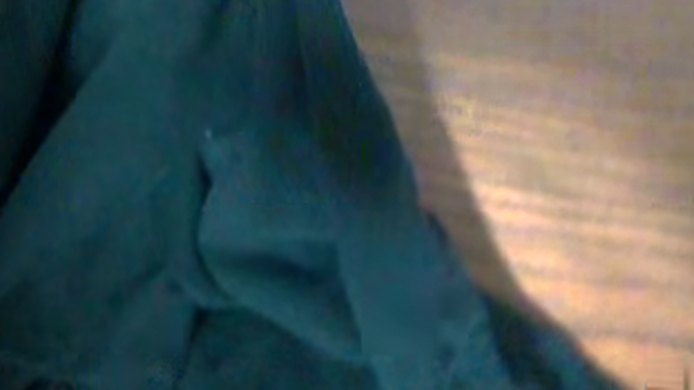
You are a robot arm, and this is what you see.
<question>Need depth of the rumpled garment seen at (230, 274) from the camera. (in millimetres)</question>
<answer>roughly 191 millimeters</answer>
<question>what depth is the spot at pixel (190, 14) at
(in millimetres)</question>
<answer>roughly 164 millimeters</answer>
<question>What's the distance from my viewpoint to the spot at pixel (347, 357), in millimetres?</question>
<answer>roughly 197 millimeters</answer>
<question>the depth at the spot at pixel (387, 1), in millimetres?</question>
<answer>roughly 226 millimeters</answer>
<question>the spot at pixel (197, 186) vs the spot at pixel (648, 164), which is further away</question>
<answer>the spot at pixel (648, 164)</answer>
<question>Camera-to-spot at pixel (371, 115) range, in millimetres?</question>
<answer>roughly 173 millimeters</answer>
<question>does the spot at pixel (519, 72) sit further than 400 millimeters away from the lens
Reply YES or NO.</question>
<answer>NO</answer>
